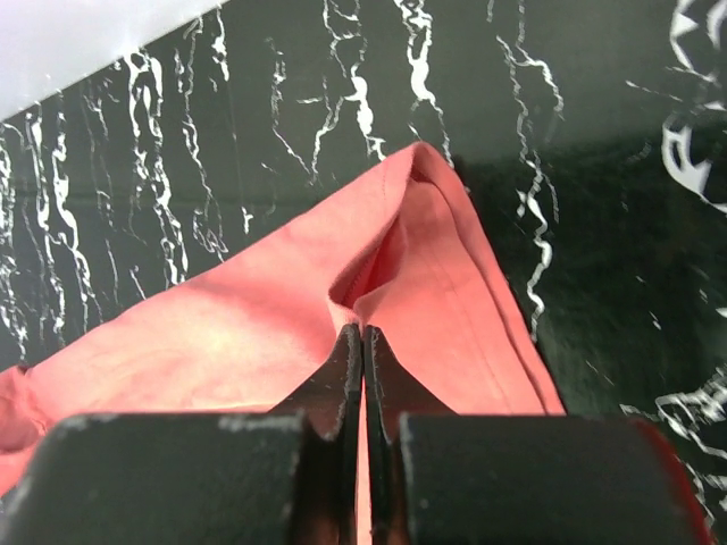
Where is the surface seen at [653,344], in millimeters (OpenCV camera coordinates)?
(114, 27, 175)

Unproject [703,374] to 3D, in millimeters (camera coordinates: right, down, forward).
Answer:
(128, 37, 168)

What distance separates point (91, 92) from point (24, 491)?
40.4 cm

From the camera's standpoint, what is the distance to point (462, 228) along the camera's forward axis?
0.672ft

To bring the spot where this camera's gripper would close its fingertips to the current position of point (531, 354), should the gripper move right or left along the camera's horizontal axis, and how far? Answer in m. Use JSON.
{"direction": "right", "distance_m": 0.074}

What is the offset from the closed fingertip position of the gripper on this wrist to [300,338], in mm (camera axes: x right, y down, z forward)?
(-36, 15, 103)

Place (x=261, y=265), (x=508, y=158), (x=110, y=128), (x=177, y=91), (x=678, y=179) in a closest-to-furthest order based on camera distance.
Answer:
(x=678, y=179) → (x=508, y=158) → (x=261, y=265) → (x=177, y=91) → (x=110, y=128)

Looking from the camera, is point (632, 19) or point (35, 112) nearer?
point (632, 19)

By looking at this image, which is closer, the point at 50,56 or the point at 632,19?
the point at 632,19

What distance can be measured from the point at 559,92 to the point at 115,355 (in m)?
0.36

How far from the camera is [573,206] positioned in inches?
7.25

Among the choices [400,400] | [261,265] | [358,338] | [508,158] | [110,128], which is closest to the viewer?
[400,400]

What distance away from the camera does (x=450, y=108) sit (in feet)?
0.67

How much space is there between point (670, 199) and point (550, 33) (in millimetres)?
82

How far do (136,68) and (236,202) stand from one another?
13.6 cm

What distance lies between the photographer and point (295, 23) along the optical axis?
0.793 ft

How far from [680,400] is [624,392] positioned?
2.0 cm

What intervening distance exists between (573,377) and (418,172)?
0.12 meters

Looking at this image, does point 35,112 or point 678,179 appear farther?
point 35,112

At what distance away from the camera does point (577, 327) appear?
189 mm

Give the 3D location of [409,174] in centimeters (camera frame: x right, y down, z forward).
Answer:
(1.9, -4.9, 20.9)

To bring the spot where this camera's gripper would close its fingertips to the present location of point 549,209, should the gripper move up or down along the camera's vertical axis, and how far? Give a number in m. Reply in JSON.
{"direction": "up", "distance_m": 0.048}

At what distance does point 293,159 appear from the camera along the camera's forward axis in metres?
0.25

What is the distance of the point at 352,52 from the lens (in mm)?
227

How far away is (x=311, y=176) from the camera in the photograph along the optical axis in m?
0.25

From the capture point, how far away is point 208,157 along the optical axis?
11.38 inches

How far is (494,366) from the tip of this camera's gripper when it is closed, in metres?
0.08
